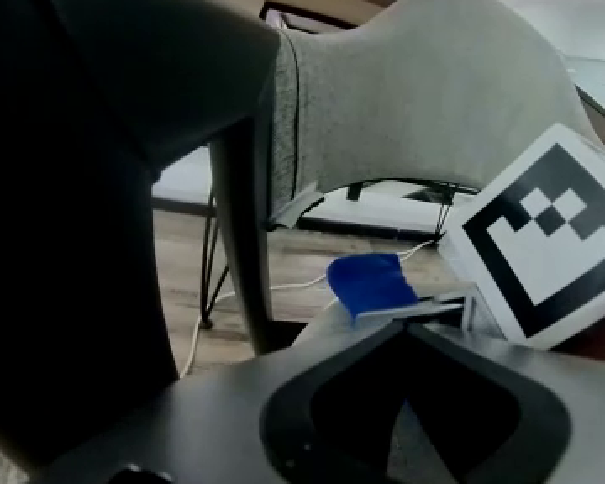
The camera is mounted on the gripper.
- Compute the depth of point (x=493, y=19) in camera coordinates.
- Roughly 0.174 meters from the viewpoint.
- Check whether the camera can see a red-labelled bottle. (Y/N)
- N
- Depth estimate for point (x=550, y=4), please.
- About 0.986 meters from the camera.
